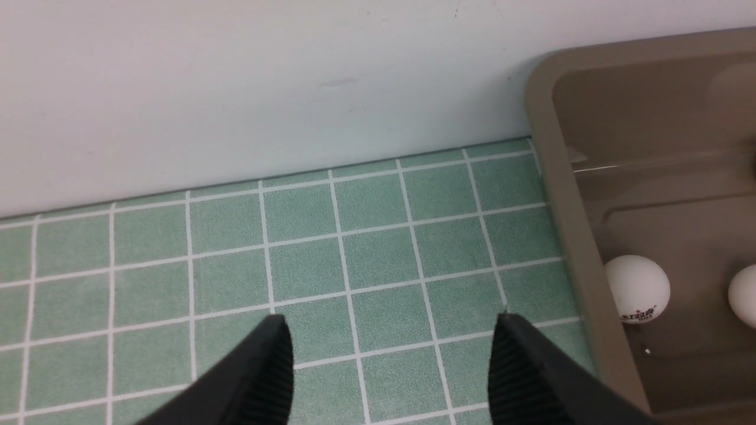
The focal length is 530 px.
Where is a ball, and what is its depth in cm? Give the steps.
Location: (639, 282)
Opposite edges: (630, 255), (651, 320)
Span in pixels = sqrt((651 - 630)^2 + (320 - 255)^2) = 68 px
True span ≈ 3.9 cm
Distance = focal length * true span / span in pixels = 530 * 3.9 / 68 = 30.4 cm
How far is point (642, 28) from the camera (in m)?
0.298
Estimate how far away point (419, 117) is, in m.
0.341
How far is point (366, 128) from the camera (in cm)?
34.1
